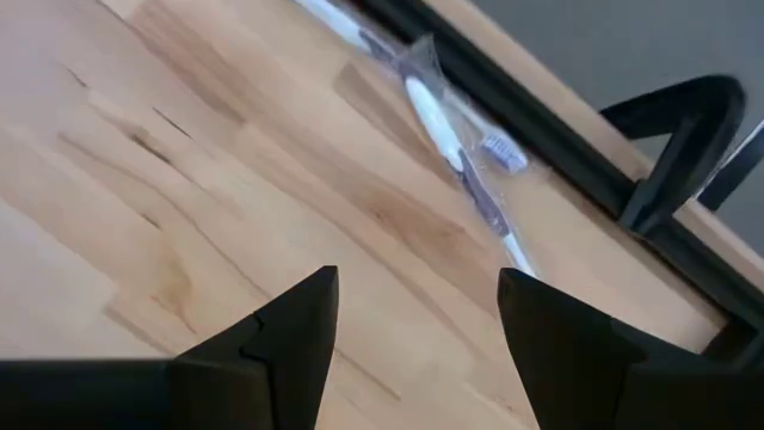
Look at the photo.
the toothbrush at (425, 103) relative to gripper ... 1.4 cm right; 3.9 cm up; 13.3 cm forward.
